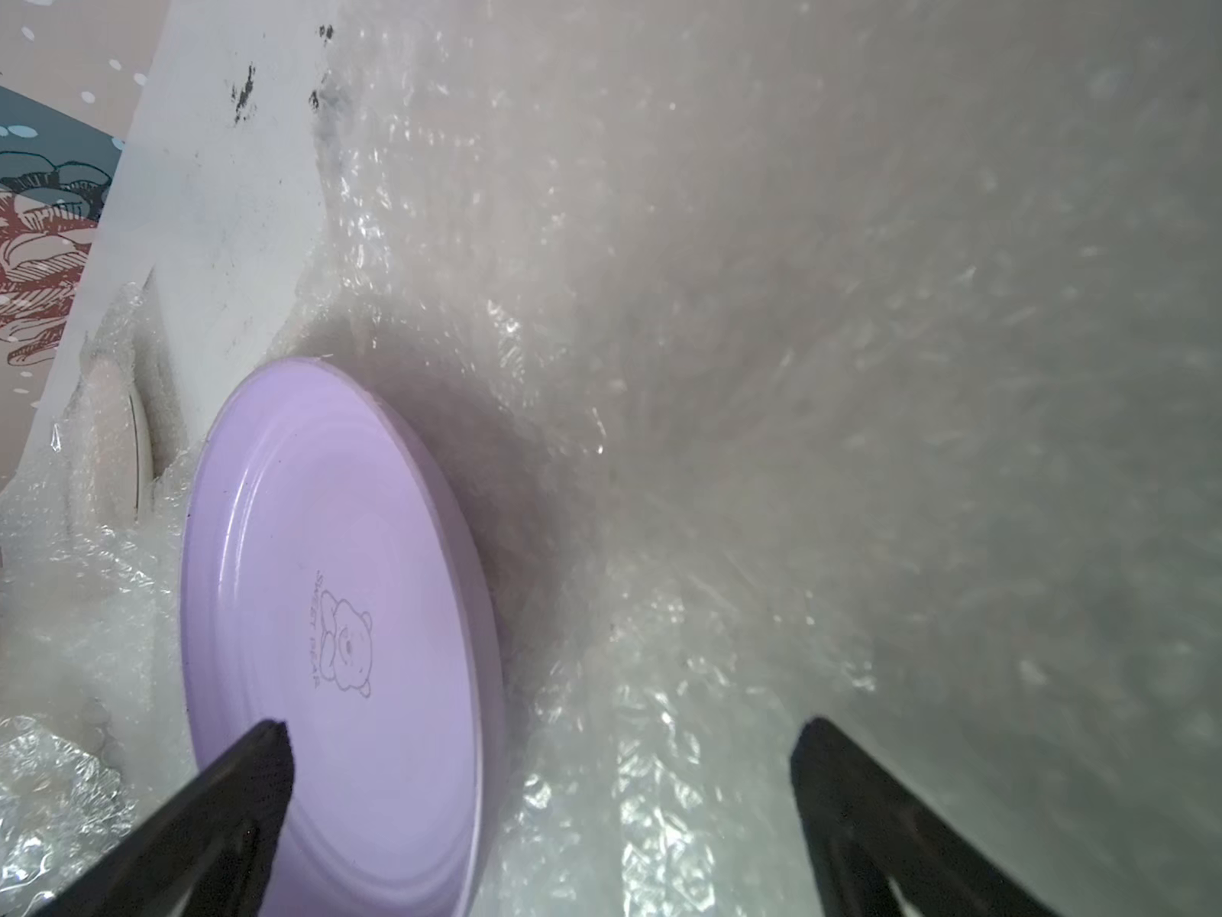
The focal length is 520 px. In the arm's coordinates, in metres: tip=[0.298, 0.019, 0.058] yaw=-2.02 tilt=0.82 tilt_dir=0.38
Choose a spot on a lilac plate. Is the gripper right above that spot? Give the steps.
Lilac plate: at (335, 603)
Spot straight below the gripper: (655, 676)
Gap right in the image ≈ -0.136 m
Gap up in the image ≈ 0.000 m
Image right, in the arm's axes = (cos(yaw), sin(yaw)) = (cos(-2.02), sin(-2.02)) = (-0.434, -0.901)
Image up, in the arm's axes = (-sin(yaw), cos(yaw)) = (0.901, -0.434)
Move = gap right × image right + gap up × image up = -0.136 × (-0.434, -0.901) + 0.000 × (0.901, -0.434) = (0.059, 0.123) m
Target = tip + move = (0.298, 0.019) + (0.059, 0.123) = (0.357, 0.142) m
Length of the move = √(0.059² + 0.123²) = 0.136 m
Lined up (within 0.02 m)? 0.136 ≥ 0.02, so no
